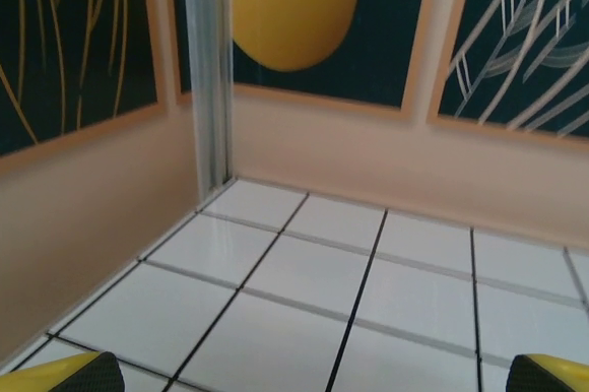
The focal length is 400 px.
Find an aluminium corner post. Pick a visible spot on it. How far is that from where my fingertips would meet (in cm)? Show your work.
Where the fingertips would meet: at (314, 372), depth ≈ 9.4 cm
Aluminium corner post: at (210, 81), depth ≈ 49.2 cm
Forward = object depth - fingertip depth = 49.2 - 9.4 = 39.8 cm
Right of the fingertips ≈ -12.2 cm
Down from the fingertips ≈ -21.1 cm
Total distance = sqrt(forward^2 + right^2 + down^2) = sqrt(39.8^2 + (-12.2)^2 + (-21.1)^2) = 46.7 cm
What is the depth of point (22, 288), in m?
0.302
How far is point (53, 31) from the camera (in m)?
0.304
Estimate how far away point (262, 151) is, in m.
0.551
